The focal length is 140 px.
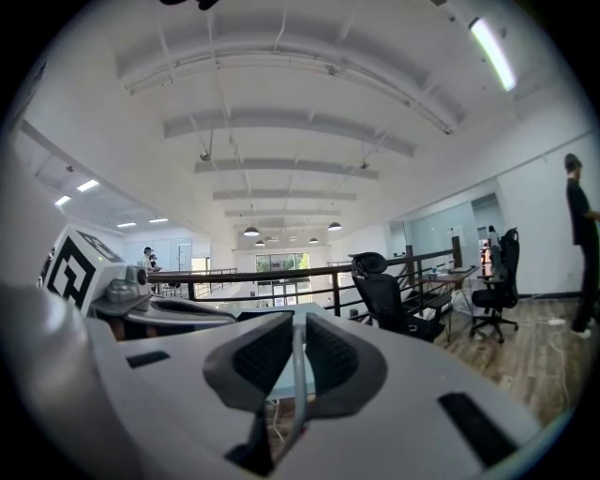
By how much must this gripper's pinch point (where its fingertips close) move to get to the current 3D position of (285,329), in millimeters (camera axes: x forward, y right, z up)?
(-14, -6, -11)

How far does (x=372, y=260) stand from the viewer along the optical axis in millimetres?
866

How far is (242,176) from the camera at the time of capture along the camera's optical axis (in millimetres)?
3816

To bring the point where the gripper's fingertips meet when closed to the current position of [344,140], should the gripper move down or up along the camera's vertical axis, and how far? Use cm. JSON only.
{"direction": "up", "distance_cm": 242.9}

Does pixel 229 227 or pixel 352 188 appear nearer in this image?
pixel 352 188

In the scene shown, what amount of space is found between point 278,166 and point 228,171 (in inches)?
55.84

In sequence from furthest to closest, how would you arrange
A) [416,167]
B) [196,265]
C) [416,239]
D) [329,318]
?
1. [196,265]
2. [416,239]
3. [416,167]
4. [329,318]

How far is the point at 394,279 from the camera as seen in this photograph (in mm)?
706

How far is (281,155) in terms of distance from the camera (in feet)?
10.887

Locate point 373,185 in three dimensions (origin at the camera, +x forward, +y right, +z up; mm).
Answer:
(4690, 2607, 2063)

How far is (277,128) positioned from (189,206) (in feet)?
12.461

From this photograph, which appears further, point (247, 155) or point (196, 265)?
point (196, 265)

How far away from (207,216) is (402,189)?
6.626 metres

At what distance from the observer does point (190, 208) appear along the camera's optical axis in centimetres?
395.9

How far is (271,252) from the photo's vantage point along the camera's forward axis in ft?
20.052

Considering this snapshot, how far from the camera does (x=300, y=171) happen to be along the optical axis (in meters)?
3.746

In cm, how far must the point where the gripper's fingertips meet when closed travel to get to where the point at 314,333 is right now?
2.7

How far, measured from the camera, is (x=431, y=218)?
3594mm

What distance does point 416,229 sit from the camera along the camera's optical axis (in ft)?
13.774

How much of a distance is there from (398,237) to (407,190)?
1.960 meters

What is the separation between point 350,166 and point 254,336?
4.738 meters

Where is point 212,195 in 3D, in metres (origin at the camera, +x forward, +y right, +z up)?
(4.392, -3.200, 1.621)

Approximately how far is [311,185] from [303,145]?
1753 millimetres

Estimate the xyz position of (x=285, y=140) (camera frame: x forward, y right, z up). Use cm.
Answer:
(281.2, -39.2, 230.4)

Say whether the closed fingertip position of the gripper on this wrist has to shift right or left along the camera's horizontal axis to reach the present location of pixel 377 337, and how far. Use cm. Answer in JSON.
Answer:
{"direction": "right", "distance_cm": 4.4}

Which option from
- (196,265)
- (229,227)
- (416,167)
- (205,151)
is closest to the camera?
(205,151)

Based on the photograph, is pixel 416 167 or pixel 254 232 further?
pixel 254 232
